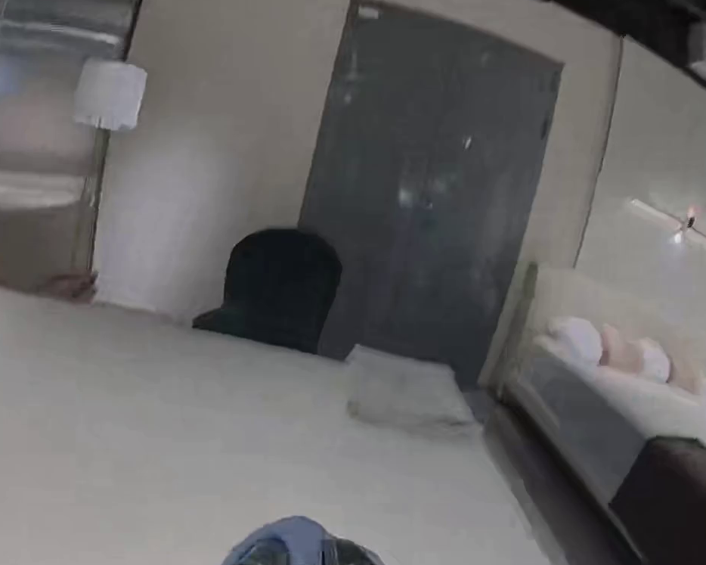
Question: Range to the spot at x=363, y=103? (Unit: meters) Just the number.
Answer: 2.54

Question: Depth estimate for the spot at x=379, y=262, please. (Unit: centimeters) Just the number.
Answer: 272

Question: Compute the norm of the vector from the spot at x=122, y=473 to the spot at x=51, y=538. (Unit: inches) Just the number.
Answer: 6

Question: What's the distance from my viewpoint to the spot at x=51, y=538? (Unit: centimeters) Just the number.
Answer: 35

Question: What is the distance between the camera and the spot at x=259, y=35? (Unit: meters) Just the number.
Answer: 2.42

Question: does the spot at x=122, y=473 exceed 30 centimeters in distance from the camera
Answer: Yes.

